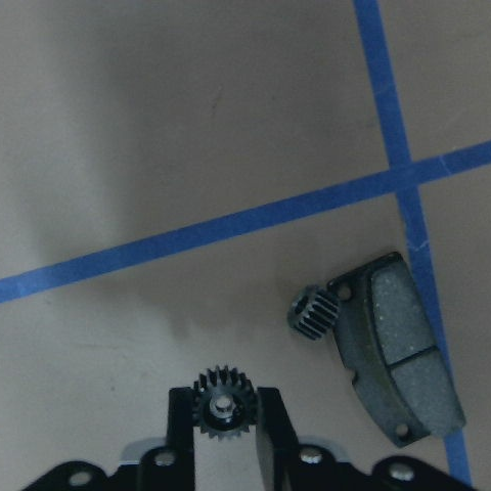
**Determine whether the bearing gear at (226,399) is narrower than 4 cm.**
yes

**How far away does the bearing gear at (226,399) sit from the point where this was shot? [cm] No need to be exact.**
roughly 15 cm

